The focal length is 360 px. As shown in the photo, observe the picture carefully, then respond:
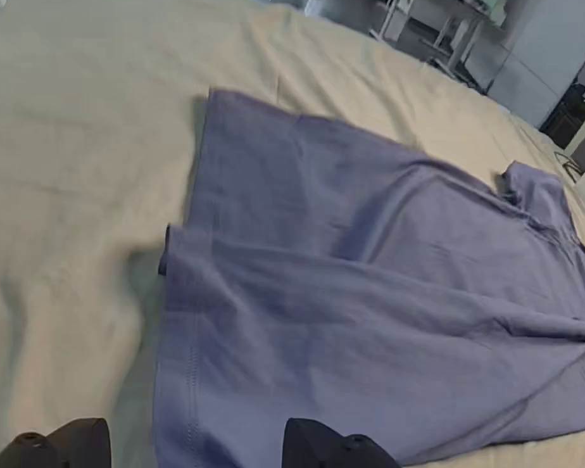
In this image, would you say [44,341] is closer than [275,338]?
Yes

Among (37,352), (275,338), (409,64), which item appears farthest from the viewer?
(409,64)

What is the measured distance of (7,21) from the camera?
390 mm

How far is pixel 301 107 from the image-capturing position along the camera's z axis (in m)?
0.414

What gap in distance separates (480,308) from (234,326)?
0.237 m

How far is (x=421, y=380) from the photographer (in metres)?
0.227

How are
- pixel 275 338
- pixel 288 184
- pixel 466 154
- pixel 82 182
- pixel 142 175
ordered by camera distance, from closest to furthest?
pixel 275 338
pixel 82 182
pixel 142 175
pixel 288 184
pixel 466 154

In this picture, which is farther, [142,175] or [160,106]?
[160,106]

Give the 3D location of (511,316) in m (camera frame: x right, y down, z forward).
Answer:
(0.217, 0.072, 0.311)

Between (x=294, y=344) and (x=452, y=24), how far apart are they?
5256 mm

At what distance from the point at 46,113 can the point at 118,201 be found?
14.2 centimetres

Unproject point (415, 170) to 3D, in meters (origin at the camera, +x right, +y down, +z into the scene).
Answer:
(0.140, -0.072, 0.396)

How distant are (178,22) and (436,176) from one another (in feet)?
1.496

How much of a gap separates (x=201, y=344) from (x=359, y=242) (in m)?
0.158

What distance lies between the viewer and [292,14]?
2.545 ft

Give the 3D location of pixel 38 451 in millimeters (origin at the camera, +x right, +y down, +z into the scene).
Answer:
(-59, 53, 61)

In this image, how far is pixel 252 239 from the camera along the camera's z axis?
24.9 centimetres

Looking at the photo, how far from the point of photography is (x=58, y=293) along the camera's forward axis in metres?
0.169

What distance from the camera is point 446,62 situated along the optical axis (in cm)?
339.2

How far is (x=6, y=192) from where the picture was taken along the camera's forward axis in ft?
0.647

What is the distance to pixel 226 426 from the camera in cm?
15.4

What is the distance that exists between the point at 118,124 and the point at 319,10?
394.2cm

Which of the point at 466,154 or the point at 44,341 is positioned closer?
the point at 44,341
